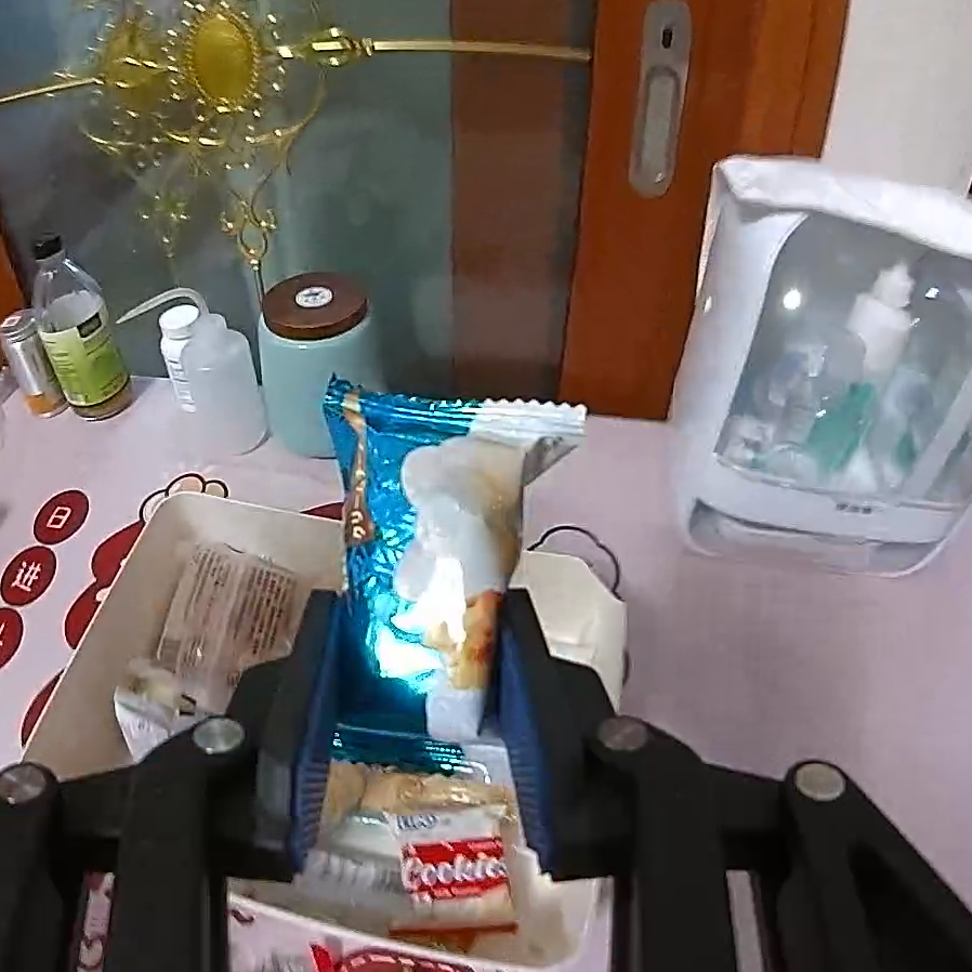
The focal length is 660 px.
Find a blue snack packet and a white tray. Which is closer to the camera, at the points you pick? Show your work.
Blue snack packet: pixel (435, 474), depth ≈ 11.1 cm
White tray: pixel (75, 738), depth ≈ 33.4 cm
Comparison: 11.1 < 33.4
Closer: blue snack packet
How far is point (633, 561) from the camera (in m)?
0.495
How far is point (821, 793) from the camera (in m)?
0.059
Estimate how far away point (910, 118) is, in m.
0.366
